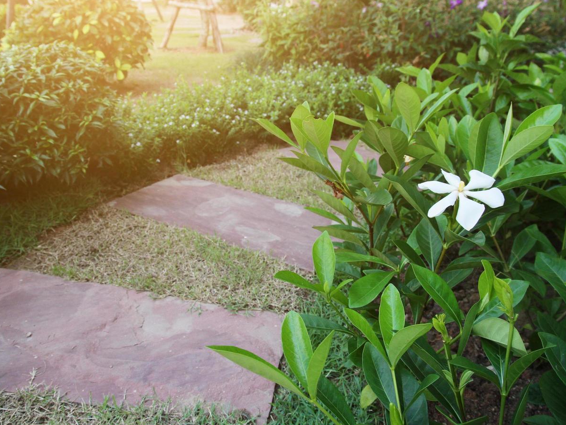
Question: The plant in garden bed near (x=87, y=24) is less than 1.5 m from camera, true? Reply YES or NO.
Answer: NO

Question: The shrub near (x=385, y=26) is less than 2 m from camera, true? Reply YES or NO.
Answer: NO

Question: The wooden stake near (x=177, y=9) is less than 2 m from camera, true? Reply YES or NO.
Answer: NO

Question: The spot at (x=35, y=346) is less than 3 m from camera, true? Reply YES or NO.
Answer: YES

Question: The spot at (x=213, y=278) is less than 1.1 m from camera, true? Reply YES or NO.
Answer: NO

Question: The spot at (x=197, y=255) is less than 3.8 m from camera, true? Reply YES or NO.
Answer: YES

